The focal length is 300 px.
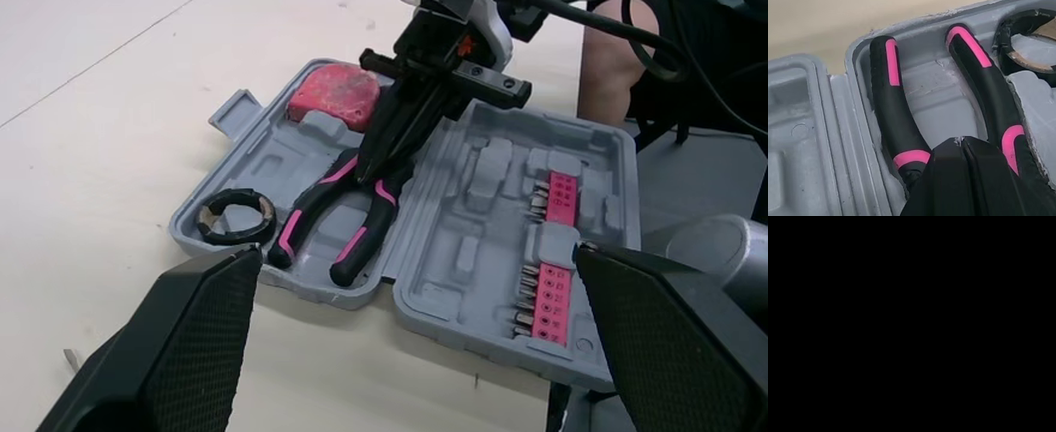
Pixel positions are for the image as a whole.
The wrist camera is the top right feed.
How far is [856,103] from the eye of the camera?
0.126 meters

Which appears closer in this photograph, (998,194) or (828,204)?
(998,194)

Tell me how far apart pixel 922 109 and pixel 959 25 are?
0.044 m

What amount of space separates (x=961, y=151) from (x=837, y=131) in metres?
0.054

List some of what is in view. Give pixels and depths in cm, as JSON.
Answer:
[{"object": "pliers", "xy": [888, 98], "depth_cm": 11.9}]

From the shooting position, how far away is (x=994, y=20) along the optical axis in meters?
0.148

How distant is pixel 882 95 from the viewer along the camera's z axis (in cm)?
12.0

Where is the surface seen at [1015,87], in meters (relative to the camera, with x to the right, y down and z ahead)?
(0.043, -0.008, 0.123)

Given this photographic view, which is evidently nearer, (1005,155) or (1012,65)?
(1005,155)

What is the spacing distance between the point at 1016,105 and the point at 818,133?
0.253 feet

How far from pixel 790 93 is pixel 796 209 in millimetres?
52

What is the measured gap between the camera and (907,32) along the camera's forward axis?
14.6 cm

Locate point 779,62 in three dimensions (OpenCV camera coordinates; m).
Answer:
(-0.058, -0.020, 0.139)

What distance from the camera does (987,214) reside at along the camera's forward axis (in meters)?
0.058

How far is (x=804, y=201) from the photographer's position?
4.43 inches

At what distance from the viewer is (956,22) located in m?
0.147

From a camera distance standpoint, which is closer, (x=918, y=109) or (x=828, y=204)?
(x=828, y=204)

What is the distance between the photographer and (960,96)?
0.137 metres
